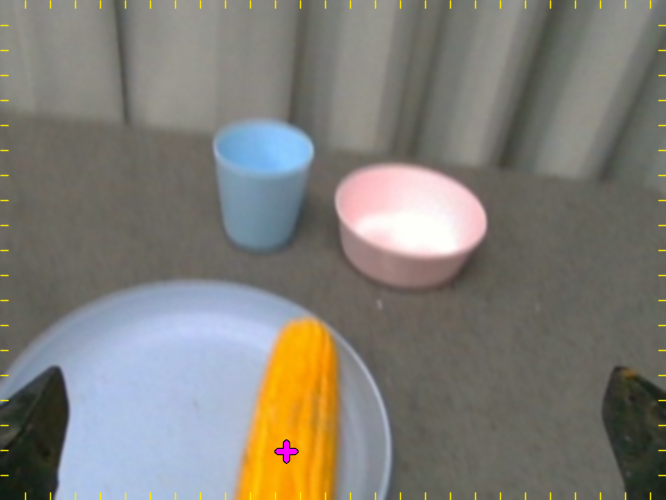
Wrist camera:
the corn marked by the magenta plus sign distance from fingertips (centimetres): 24.5
